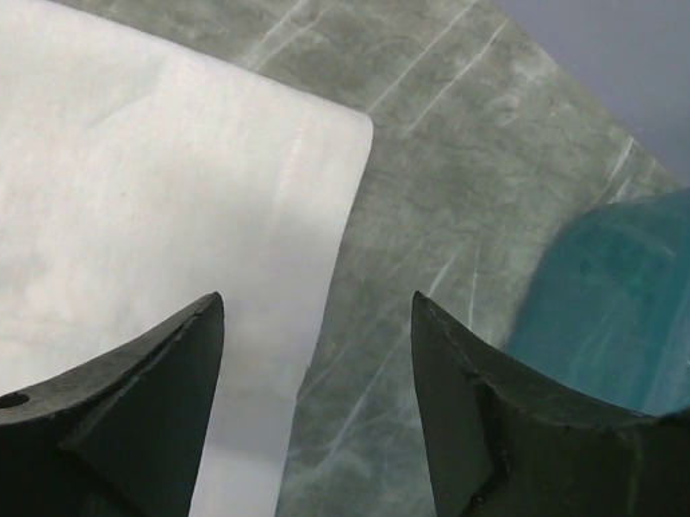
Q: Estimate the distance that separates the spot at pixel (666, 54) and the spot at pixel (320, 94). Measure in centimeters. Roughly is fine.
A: Close to 15 centimeters.
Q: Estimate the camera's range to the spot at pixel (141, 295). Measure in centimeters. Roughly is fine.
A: Approximately 16 centimeters.
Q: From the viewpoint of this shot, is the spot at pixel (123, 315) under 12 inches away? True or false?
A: True.
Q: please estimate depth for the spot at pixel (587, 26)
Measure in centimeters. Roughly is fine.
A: Roughly 22 centimeters from the viewpoint.
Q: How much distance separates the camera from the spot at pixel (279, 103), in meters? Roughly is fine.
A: Somewhere near 0.16 meters.
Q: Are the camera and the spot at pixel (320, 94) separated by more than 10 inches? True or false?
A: False.
